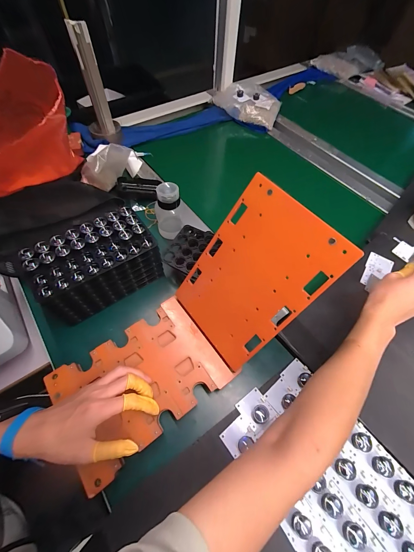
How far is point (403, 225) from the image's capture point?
0.566m

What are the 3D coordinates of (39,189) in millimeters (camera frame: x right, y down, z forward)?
(-375, -193, 531)

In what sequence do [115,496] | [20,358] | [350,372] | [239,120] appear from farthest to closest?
[239,120], [20,358], [115,496], [350,372]

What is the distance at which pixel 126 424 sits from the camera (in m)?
0.328

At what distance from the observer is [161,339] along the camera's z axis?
0.391 metres

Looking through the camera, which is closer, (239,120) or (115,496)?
(115,496)

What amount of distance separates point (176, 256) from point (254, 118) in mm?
606

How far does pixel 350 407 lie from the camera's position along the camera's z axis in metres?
0.260

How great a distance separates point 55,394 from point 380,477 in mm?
467

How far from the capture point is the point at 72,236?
1.255 ft

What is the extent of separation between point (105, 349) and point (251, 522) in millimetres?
281

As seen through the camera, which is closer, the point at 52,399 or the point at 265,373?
the point at 52,399

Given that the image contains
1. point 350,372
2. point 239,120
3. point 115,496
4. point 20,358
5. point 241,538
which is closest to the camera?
point 241,538

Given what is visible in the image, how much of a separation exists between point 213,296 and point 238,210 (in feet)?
0.435

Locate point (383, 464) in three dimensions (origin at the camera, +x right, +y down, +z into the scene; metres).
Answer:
(0.241, 0.257, 0.325)

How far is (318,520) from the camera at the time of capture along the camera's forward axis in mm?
302

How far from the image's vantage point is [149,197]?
58.0 cm

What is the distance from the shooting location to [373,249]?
1.669 ft

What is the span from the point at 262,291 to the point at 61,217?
468mm

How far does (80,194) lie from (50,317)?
0.946 feet

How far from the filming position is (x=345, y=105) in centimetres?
95.3

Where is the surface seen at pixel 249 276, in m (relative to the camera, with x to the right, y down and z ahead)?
(0.059, 0.001, 0.326)

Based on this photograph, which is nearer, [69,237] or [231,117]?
[69,237]
